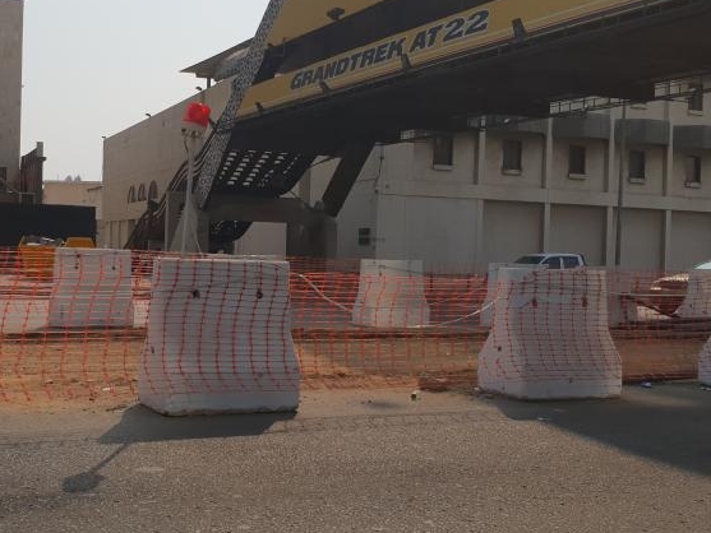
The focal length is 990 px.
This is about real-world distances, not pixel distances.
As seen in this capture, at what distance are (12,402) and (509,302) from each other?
4.86 meters

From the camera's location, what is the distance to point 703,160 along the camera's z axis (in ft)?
156

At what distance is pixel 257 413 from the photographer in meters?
8.47

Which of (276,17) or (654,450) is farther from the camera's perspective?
(276,17)

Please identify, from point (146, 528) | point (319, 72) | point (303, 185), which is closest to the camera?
point (146, 528)

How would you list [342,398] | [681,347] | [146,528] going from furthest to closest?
[681,347]
[342,398]
[146,528]

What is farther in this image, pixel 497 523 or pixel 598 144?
pixel 598 144

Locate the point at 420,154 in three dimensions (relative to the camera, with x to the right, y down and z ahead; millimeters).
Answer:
(2599, -4540, 40593)

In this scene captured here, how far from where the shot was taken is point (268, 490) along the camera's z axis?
599 centimetres

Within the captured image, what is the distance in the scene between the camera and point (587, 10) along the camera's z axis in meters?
19.7

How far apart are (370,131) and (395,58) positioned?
274 inches

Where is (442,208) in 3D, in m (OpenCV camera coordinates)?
(3.54, -2.40, 41.43)

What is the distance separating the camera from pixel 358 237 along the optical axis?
41846 mm

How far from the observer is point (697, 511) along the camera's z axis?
6.09m

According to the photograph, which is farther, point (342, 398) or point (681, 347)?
point (681, 347)

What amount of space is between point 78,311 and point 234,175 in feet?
64.2

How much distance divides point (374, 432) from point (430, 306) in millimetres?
13959

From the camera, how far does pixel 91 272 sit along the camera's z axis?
611 inches

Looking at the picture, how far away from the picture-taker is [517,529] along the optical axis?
547cm

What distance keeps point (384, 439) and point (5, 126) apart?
50.7m

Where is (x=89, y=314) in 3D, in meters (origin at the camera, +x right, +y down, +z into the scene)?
(-4.19, 0.76, 15.26)

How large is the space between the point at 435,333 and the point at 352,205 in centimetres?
2478

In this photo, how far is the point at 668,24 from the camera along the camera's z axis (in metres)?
18.6
